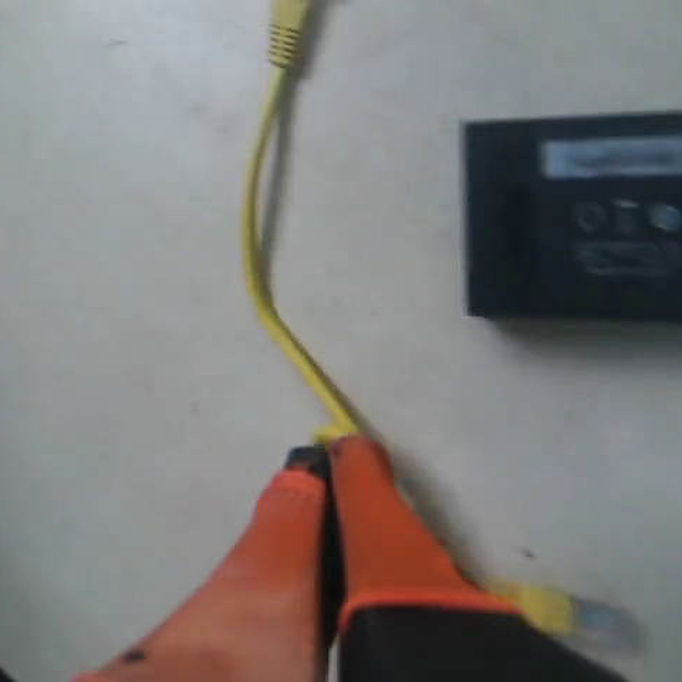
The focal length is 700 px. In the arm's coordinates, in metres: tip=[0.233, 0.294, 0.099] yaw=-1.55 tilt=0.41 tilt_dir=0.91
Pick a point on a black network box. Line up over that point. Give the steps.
Black network box: at (624, 213)
Where the gripper would land: (431, 385)
Gap right in the picture ≈ 0.051 m
Gap up in the picture ≈ 0.054 m
Picture right, in the arm's axes = (cos(yaw), sin(yaw)) = (cos(-1.55), sin(-1.55)) = (0.021, -1.000)
Picture up, in the arm's axes = (-sin(yaw), cos(yaw)) = (1.000, 0.021)
Move = gap right * picture right + gap up * picture up = 0.051 * (0.021, -1.000) + 0.054 * (1.000, 0.021) = (0.055, -0.050) m
Goal = tip + move = (0.233, 0.294) + (0.055, -0.050) = (0.288, 0.244) m
Distance to move = sqrt(0.055^2 + (-0.050)^2) = 0.074 m
Lined up before the move (within 0.02 m)? 0.074 >= 0.02, so no
